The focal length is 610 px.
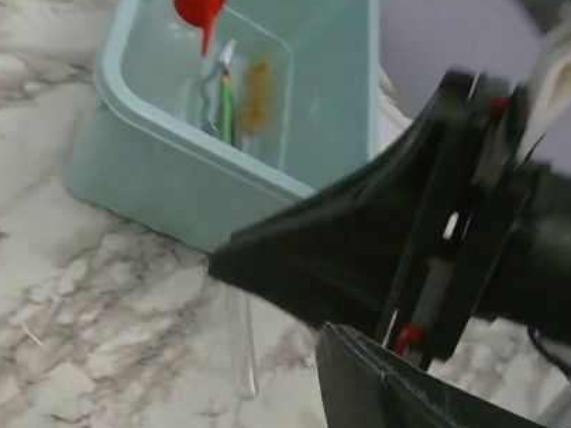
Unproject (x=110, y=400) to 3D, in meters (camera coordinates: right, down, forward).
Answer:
(-0.123, 0.132, 0.409)

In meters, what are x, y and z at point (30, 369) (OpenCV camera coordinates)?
(-0.171, 0.104, 0.383)

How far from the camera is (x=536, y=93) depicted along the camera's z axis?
0.198 m

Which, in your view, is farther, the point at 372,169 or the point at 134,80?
the point at 134,80

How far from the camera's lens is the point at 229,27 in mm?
626

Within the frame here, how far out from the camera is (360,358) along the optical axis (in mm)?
120

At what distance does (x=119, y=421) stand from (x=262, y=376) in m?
0.136

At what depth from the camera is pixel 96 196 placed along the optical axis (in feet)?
1.481

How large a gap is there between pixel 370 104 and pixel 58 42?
0.883ft

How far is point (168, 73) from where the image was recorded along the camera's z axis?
0.483 meters

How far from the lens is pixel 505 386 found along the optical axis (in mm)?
696

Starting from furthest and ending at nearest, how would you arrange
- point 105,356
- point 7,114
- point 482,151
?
1. point 7,114
2. point 105,356
3. point 482,151

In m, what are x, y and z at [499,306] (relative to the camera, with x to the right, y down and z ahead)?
(0.072, 0.032, 0.221)

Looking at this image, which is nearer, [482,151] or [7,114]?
[482,151]

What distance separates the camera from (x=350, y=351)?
0.416ft

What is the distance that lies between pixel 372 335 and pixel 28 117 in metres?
0.348

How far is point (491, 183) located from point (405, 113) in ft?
2.039

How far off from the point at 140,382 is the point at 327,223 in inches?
10.06

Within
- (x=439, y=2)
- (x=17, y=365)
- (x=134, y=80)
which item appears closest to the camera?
(x=17, y=365)

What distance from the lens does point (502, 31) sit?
0.766 metres

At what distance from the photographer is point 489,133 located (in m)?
0.210

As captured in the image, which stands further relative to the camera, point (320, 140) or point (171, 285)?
point (320, 140)

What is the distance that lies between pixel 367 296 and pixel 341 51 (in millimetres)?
370
